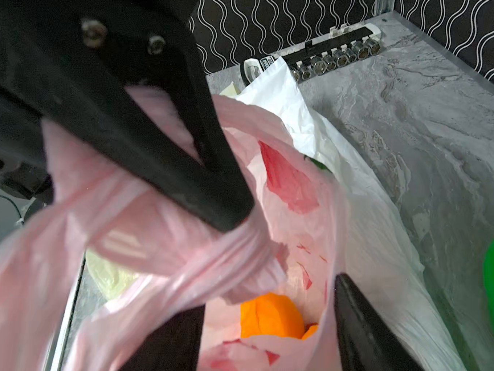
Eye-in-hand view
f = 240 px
Is the gripper to the left of the pink plastic bag at x=126, y=209 in the image? no
Seen from my wrist camera, is the pink plastic bag at x=126, y=209 above or below my line, and how far (inches)? Round it. up 2 inches
